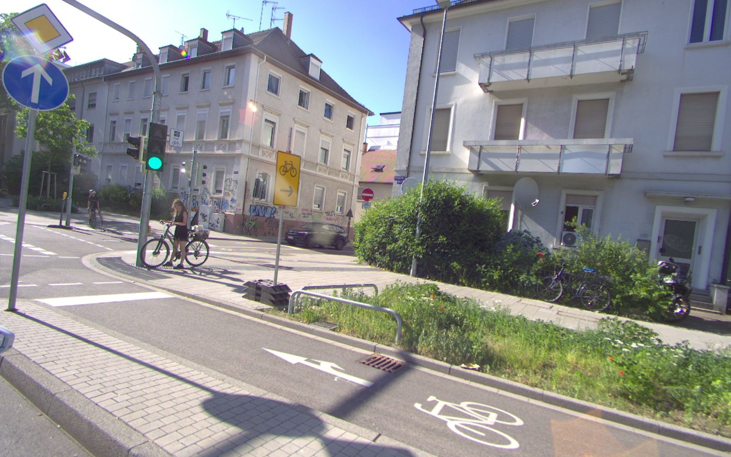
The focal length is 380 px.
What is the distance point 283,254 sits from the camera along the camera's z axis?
718 inches

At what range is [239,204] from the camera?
24912 millimetres

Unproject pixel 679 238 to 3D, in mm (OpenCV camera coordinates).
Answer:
(11093, 6, 13349)

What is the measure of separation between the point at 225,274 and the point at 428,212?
6.55m

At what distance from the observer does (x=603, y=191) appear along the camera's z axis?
1402 cm

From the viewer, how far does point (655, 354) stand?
4.27 metres

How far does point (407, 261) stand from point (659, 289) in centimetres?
680

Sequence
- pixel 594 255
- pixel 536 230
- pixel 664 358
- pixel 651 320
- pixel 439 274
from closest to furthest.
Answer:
pixel 664 358 < pixel 651 320 < pixel 594 255 < pixel 439 274 < pixel 536 230

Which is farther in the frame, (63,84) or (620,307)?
(620,307)

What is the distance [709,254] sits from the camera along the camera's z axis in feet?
40.9

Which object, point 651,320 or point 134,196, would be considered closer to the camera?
point 651,320

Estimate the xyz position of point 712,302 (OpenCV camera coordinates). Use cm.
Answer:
(1107, 197, 1204)

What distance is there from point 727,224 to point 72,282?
1803 cm

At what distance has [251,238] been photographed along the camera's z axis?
79.1 ft

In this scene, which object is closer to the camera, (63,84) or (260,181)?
(63,84)

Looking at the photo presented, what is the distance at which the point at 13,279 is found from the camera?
6538 millimetres

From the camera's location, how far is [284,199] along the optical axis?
6525 mm

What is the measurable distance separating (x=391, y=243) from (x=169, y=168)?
22876 millimetres

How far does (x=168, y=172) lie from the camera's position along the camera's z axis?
28.7 metres

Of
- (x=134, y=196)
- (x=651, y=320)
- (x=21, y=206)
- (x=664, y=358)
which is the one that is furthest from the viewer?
(x=134, y=196)

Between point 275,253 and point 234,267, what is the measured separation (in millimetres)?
7175

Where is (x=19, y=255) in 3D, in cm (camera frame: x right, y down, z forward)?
(-835, 39, 902)

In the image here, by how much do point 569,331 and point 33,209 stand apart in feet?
90.9
